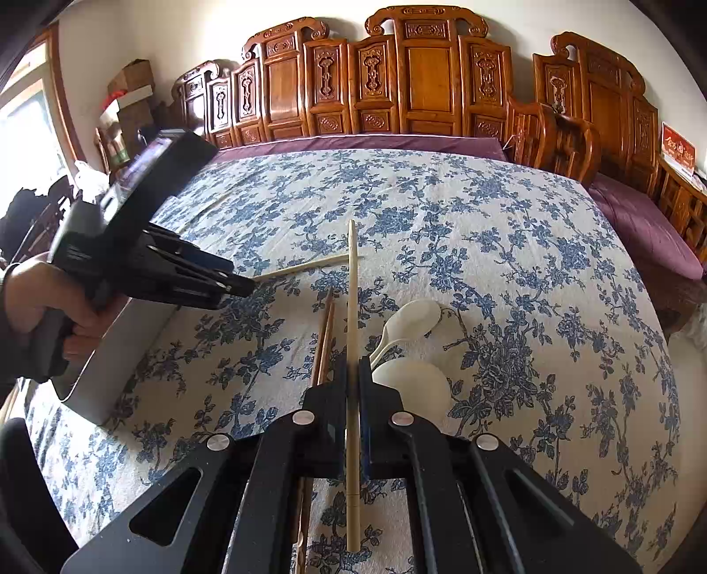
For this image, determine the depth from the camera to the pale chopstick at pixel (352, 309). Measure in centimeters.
15.5 centimeters.
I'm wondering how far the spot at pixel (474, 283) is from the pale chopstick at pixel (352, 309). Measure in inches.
The distance is about 5.4 inches.
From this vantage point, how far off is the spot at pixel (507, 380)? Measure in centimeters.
Approximately 16.7 centimeters.
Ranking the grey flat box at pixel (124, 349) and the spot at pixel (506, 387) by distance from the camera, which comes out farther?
The grey flat box at pixel (124, 349) lies farther out.
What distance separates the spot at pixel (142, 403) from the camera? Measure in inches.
7.2 inches.
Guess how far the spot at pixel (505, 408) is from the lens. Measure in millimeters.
154 millimeters.
